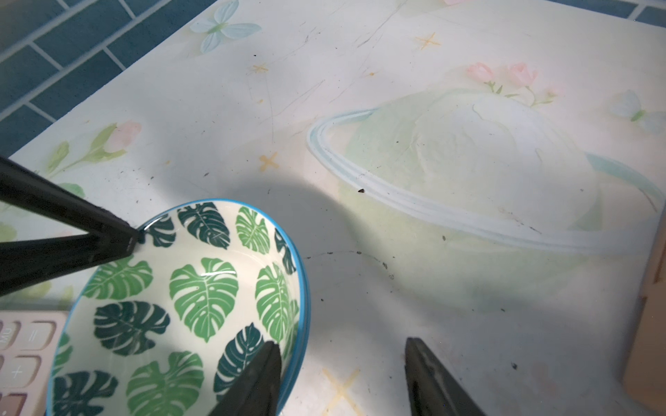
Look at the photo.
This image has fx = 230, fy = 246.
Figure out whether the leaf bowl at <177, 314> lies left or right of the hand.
left

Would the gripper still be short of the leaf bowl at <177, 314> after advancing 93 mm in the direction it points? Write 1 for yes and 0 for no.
0

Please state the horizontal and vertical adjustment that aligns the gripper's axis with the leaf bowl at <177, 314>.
100 mm left and 28 mm down

